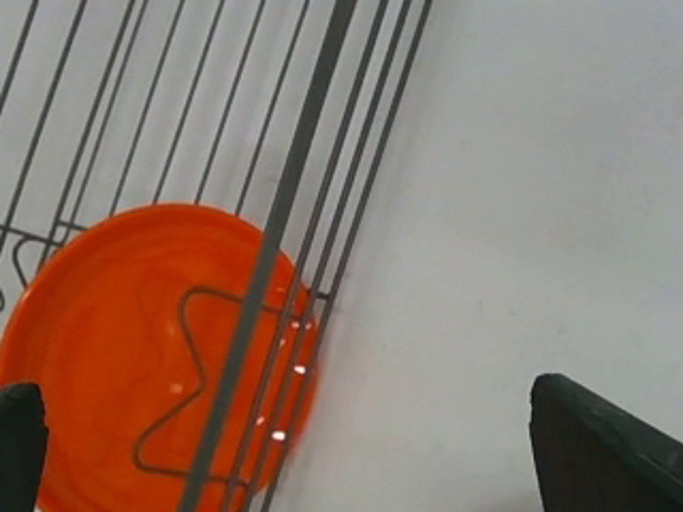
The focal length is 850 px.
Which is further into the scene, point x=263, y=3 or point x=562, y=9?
point x=263, y=3
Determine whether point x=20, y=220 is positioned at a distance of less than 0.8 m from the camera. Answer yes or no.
yes
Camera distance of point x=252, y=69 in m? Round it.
0.48 m
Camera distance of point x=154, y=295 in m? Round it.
0.35 m
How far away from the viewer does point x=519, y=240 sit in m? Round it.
0.38 m
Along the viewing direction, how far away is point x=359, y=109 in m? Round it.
0.44 m
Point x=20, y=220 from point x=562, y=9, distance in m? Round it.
0.37 m
